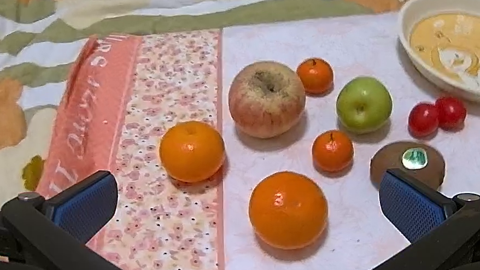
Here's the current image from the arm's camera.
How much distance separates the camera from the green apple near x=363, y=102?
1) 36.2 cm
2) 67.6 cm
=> 1
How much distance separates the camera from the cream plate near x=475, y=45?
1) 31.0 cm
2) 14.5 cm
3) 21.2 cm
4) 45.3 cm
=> 4
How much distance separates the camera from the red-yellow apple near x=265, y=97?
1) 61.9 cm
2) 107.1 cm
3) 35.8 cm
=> 3
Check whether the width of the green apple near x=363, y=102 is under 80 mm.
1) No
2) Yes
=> 2
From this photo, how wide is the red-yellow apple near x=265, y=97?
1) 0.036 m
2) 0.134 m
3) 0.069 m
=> 3
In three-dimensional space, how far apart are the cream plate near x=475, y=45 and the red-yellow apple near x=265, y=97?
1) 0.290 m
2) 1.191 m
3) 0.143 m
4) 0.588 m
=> 1
